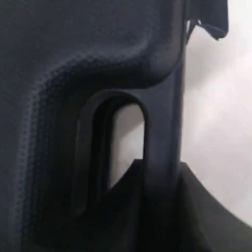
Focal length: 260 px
Input: How far across, left or right, is the handle bar at (x=163, y=120) from the jaws in m?
Output: 0.002m to the right
Input: you need to point at the handle bar at (x=163, y=120) - up or down in your camera picture?
Output: up
Input: Camera-to-handle bar at (x=163, y=120) range in m?
Output: around 0.098m
